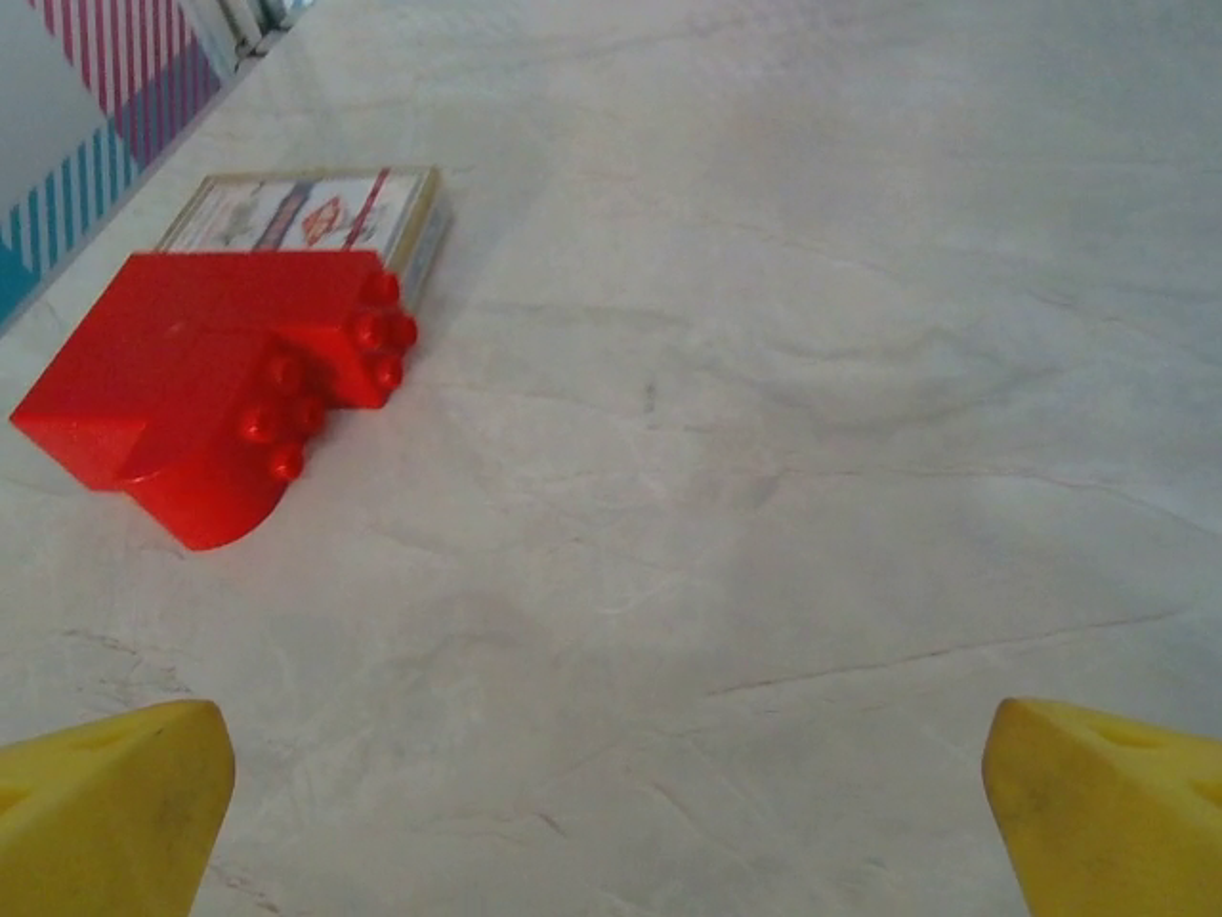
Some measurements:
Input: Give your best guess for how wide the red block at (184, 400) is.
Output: 71mm
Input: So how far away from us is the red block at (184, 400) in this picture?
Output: 176mm
